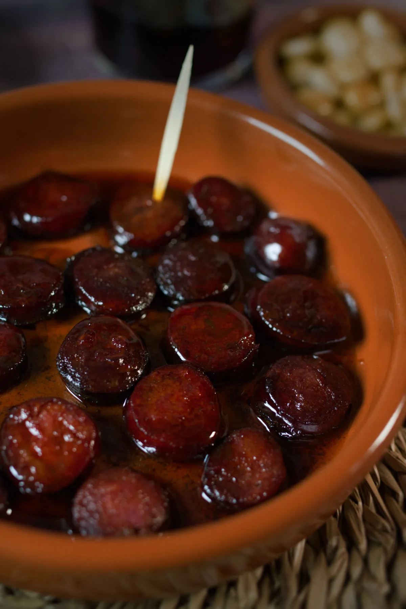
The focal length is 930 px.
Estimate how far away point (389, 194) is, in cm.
34.4
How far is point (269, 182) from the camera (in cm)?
31.5
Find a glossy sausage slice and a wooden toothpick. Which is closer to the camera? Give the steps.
Glossy sausage slice: pixel (300, 312), depth ≈ 27.3 cm
Wooden toothpick: pixel (173, 128), depth ≈ 30.1 cm
Compare the depths: 27.3 < 30.1
Closer: glossy sausage slice
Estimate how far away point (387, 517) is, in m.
0.252
